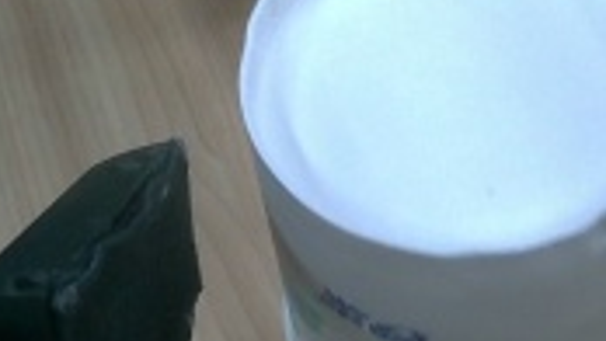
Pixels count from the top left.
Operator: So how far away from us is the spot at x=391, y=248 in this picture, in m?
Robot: 0.078 meters
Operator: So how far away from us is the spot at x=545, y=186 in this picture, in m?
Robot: 0.079 meters
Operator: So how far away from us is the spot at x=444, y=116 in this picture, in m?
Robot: 0.085 meters
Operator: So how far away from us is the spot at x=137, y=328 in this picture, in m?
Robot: 0.082 meters
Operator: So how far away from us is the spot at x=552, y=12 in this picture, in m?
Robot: 0.090 meters
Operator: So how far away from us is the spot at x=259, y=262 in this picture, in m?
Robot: 0.272 meters
